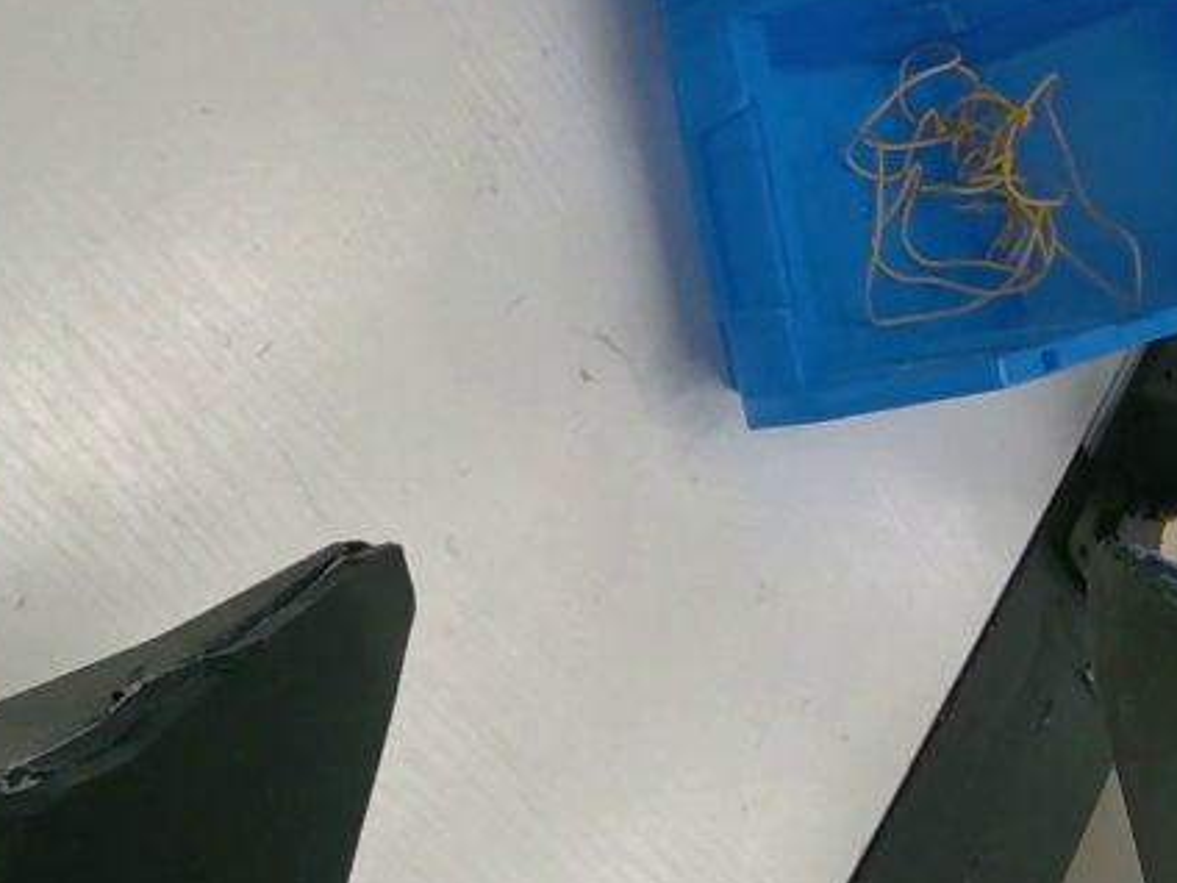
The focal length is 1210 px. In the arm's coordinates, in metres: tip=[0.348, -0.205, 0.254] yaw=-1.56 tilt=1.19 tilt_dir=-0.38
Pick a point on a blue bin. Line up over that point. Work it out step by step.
Blue bin: at (792, 43)
Where the gripper would land: (147, 588)
Offset right in the picture: about 0.199 m
Offset up in the picture: about 0.206 m
Picture right, in the arm's axes = (cos(yaw), sin(yaw)) = (cos(-1.56), sin(-1.56)) = (0.011, -1.000)
Picture up, in the arm's axes = (-sin(yaw), cos(yaw)) = (1.000, 0.011)
Move = offset right * picture right + offset up * picture up = 0.199 * (0.011, -1.000) + 0.206 * (1.000, 0.011) = (0.208, -0.197) m
New position = tip + move = (0.348, -0.205) + (0.208, -0.197) = (0.556, -0.402) m
Length of the move = sqrt(0.208^2 + (-0.197)^2) = 0.286 m
Already lined up (within 0.02 m)? 0.286 >= 0.02, so no
